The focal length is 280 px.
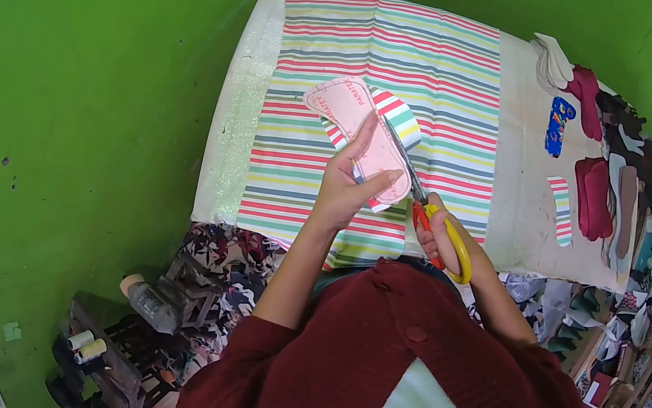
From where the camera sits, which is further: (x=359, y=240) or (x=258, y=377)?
(x=359, y=240)

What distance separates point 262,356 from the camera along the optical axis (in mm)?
251

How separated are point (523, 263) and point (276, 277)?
496mm

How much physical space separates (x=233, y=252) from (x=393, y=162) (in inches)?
42.21

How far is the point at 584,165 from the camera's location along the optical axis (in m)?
0.45

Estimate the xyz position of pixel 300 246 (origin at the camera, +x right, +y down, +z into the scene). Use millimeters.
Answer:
(-30, 48, 318)

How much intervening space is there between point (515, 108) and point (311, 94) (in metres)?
0.48

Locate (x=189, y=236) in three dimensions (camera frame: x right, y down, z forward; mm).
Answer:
(-709, 159, 1300)

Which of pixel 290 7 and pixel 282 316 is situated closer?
pixel 282 316

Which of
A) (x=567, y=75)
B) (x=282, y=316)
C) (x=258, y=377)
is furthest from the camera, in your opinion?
(x=567, y=75)

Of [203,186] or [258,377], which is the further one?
[203,186]

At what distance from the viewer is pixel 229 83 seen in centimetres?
55.2

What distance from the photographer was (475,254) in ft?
0.93

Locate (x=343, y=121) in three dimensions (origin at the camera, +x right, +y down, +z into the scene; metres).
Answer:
(0.019, -0.096, 0.313)

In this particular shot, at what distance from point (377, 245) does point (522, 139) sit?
1.329 feet

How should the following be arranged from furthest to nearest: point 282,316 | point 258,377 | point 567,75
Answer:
point 567,75 → point 282,316 → point 258,377

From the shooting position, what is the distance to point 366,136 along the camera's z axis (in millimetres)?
298

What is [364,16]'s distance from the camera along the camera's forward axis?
525 millimetres

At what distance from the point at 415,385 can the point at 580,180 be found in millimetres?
639

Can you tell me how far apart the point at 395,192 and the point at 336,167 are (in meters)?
0.07

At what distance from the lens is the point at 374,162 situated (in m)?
0.31

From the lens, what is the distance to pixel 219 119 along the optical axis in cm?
54.7

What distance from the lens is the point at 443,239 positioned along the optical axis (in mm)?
260
